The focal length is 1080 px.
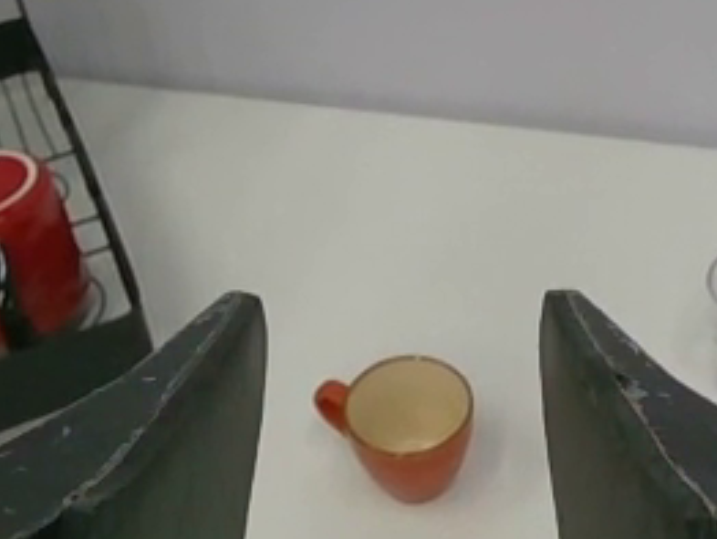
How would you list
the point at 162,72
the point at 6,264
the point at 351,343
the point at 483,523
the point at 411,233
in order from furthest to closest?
the point at 162,72 → the point at 411,233 → the point at 351,343 → the point at 6,264 → the point at 483,523

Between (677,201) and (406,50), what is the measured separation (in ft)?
0.763

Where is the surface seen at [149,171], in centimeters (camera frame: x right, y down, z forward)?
(-15.7, -7.5, 81.5)

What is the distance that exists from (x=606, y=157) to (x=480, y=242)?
127 millimetres

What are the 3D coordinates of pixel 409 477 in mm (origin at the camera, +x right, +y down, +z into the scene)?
(25, 100, 532)

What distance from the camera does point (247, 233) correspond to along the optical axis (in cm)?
74.3

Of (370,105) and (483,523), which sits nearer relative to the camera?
(483,523)

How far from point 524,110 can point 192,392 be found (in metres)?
0.719

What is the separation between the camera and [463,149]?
0.788m

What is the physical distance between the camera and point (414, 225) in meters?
0.726

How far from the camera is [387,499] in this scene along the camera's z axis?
56.4 centimetres

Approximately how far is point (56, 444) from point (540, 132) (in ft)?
2.380

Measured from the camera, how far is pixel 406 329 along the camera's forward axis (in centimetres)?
65.4

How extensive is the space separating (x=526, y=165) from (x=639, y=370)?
0.660m

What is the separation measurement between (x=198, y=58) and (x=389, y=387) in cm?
43.0

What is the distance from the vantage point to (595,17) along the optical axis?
0.724 meters

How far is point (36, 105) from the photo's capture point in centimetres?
89.0

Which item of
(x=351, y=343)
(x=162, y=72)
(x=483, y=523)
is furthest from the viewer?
(x=162, y=72)

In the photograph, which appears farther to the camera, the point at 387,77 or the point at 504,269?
the point at 387,77

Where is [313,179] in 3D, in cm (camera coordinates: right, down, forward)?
(-3.2, -6.6, 78.1)

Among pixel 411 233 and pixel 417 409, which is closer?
pixel 417 409

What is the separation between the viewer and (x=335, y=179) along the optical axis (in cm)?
77.8

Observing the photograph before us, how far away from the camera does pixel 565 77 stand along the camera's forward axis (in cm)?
76.7
